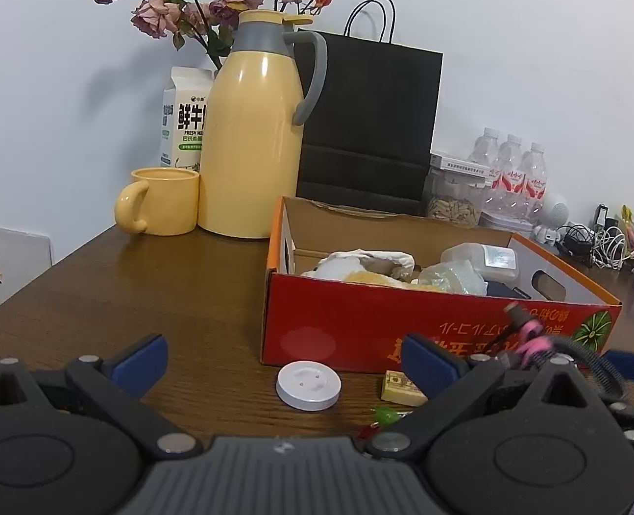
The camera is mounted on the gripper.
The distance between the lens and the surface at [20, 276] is 762 mm.
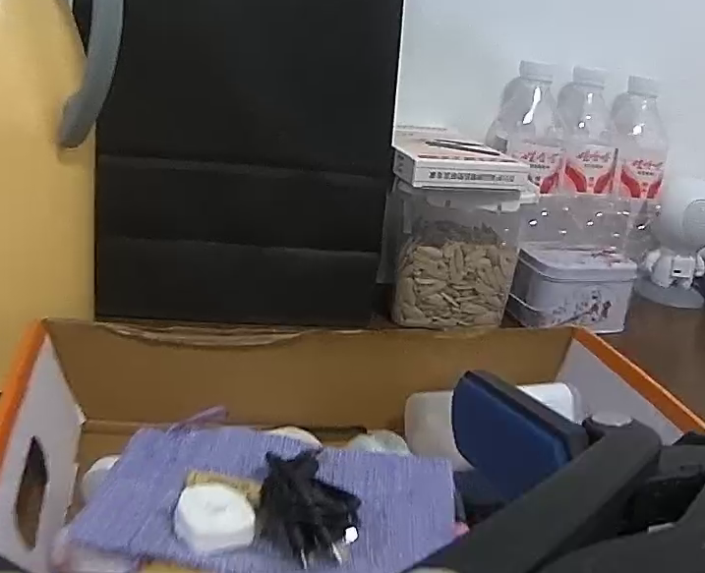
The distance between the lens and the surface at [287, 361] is 416 mm.
